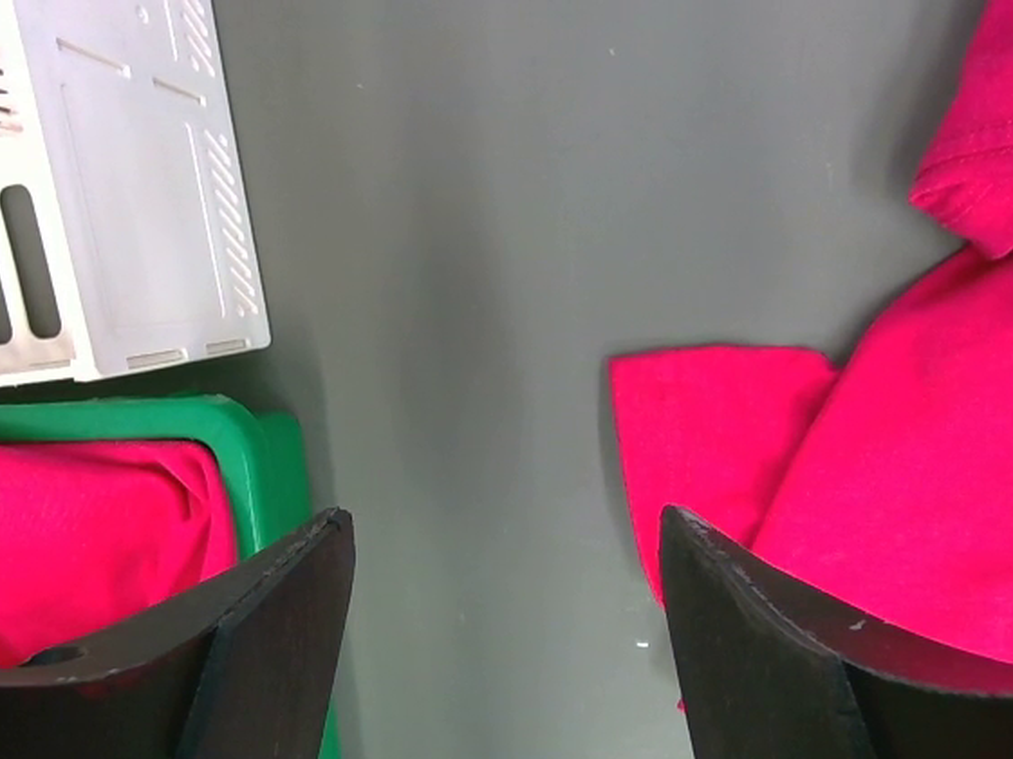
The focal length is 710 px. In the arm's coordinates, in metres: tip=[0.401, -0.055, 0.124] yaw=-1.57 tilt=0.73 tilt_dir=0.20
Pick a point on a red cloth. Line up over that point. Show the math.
Red cloth: pixel (900, 479)
Spot straight below the gripper: (558, 444)
Error right in the picture ≈ 0.105 m
Error up in the picture ≈ -0.004 m
Picture right, in the arm's axes = (cos(yaw), sin(yaw)) = (cos(-1.57), sin(-1.57)) = (0.001, -1.000)
Picture up, in the arm's axes = (-sin(yaw), cos(yaw)) = (1.000, 0.001)
Move = error right * picture right + error up * picture up = 0.105 * (0.001, -1.000) + (-0.004) * (1.000, 0.001) = (-0.004, -0.105) m
New position = tip + move = (0.401, -0.055) + (-0.004, -0.105) = (0.397, -0.160) m
Distance to move = sqrt((-0.004)^2 + (-0.105)^2) = 0.105 m
Lined up before moving (within 0.02 m)? 0.105 >= 0.02, so no
